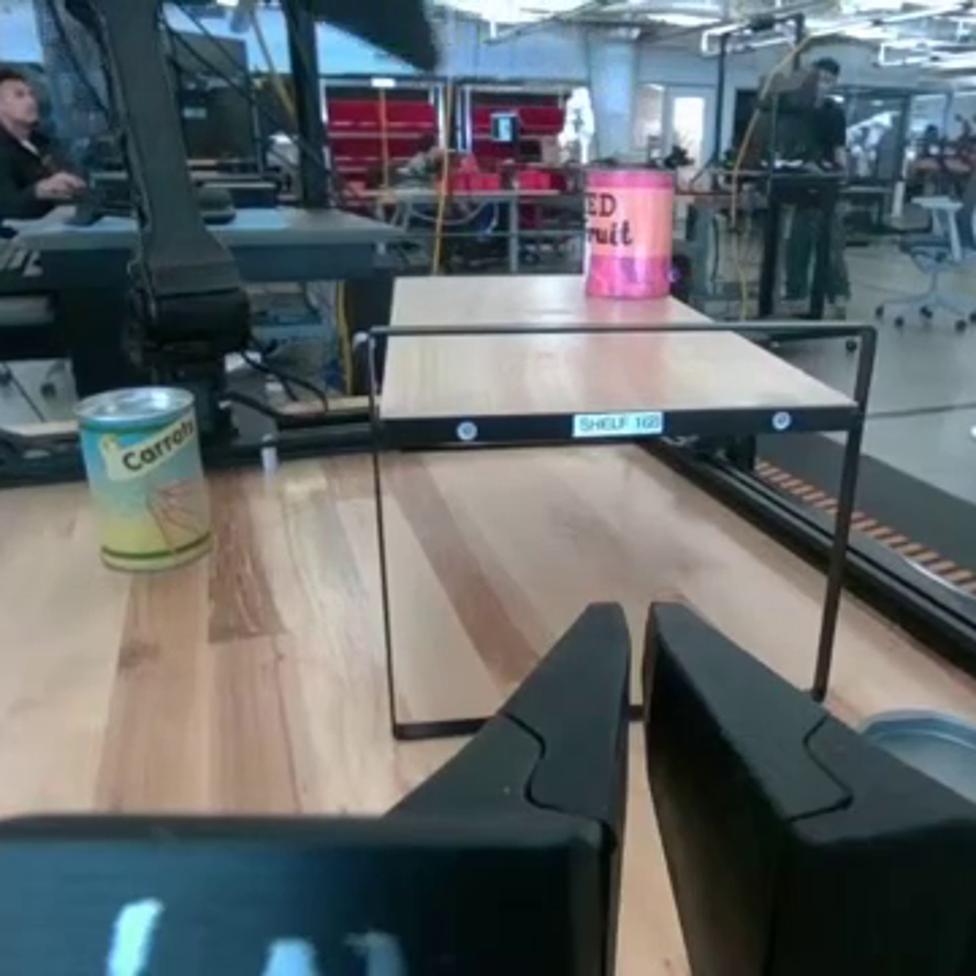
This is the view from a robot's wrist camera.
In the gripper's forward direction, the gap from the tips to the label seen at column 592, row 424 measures 9.5 inches.
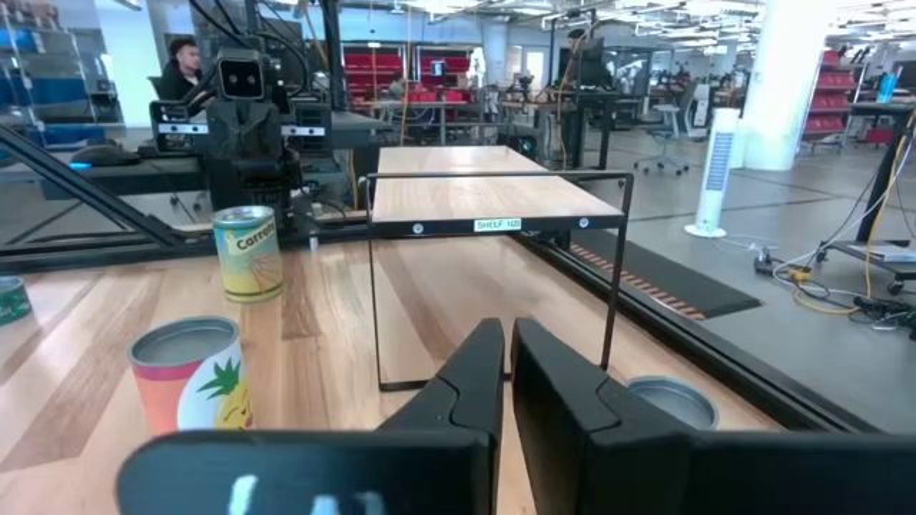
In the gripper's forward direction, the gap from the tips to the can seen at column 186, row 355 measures 6.5 inches.
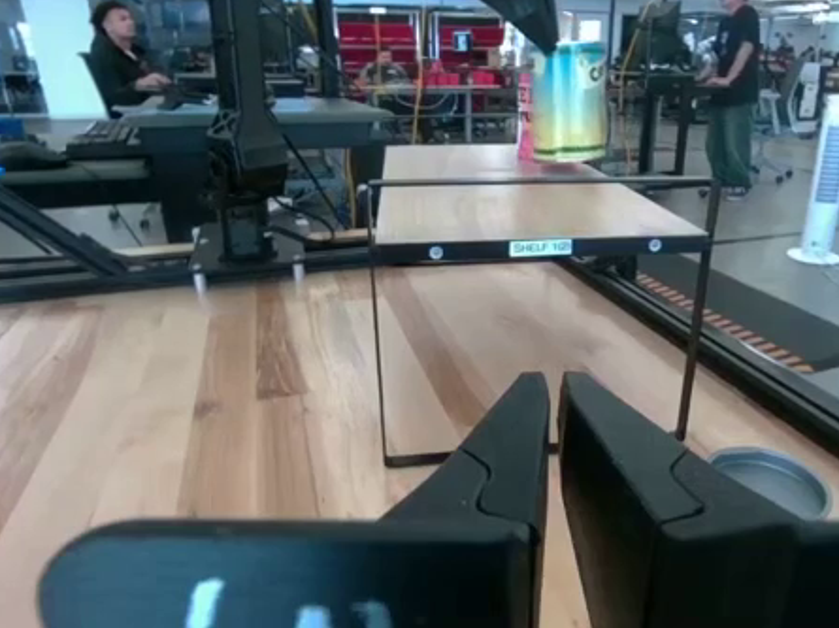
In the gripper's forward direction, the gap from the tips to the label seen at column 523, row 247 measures 9.5 inches.
